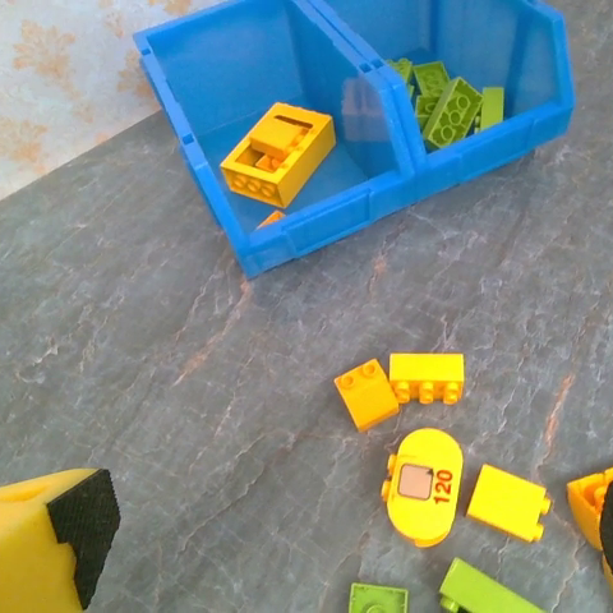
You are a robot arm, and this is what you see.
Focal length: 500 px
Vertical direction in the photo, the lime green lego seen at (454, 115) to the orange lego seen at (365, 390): down.
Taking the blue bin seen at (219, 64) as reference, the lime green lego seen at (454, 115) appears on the right side in the photo.
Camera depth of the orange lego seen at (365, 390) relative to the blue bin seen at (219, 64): closer.
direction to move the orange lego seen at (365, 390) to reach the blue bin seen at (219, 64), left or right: left
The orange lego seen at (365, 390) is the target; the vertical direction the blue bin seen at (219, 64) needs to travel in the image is down.
